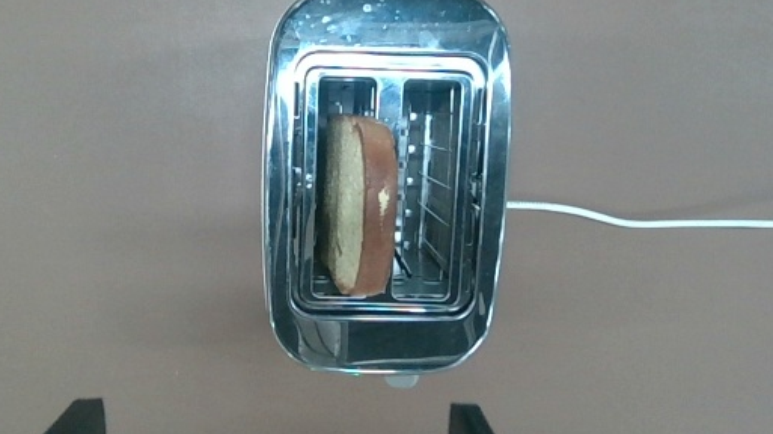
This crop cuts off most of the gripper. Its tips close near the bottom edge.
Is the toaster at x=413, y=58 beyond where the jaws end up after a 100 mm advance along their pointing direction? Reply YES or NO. YES.
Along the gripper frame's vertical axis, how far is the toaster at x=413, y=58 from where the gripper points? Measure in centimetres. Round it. 13 cm up.
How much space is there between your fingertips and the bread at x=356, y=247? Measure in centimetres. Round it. 17 cm.
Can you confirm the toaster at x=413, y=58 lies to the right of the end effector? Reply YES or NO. YES.
